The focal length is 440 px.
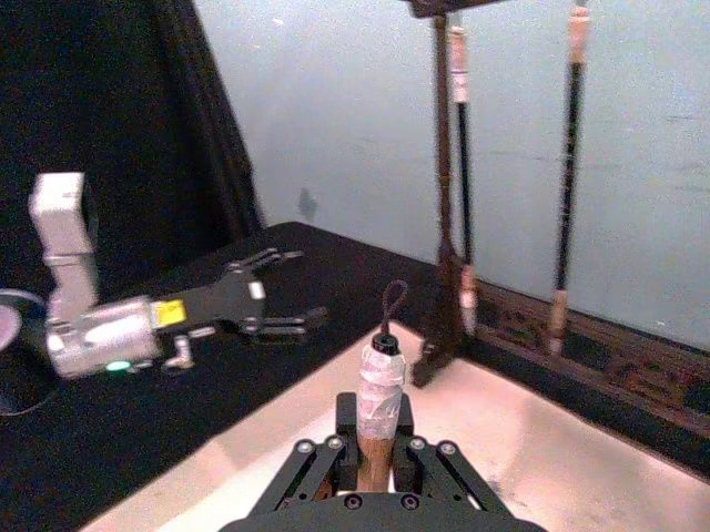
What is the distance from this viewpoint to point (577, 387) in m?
0.404

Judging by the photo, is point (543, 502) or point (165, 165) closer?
point (543, 502)

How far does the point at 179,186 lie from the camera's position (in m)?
0.923

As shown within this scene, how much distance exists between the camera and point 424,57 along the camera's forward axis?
0.528m

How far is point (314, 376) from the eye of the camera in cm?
48.8

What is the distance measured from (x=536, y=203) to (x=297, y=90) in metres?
0.451

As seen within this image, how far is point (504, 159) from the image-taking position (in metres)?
0.506

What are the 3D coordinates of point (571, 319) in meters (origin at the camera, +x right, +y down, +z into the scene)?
(0.168, 0.041, 0.334)

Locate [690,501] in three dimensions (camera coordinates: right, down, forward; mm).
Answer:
(234, 163, 301)

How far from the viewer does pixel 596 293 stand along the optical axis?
1.611 ft

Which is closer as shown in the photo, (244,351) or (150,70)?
(244,351)

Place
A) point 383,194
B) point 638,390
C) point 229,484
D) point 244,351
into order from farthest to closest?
point 383,194
point 244,351
point 229,484
point 638,390

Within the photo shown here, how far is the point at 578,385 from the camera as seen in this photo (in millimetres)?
406

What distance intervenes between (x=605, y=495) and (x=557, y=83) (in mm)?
365

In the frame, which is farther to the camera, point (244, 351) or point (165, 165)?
point (165, 165)

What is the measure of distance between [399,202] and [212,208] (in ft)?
1.649

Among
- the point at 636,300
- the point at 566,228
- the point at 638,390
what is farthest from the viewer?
the point at 636,300

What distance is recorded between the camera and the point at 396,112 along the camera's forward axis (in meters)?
0.600

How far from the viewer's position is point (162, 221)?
0.913m

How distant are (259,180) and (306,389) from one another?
2.078 ft

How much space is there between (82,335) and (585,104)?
49.3 cm

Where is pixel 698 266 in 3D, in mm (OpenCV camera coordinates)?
(321, 0, 402)

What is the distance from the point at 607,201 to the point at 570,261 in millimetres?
85
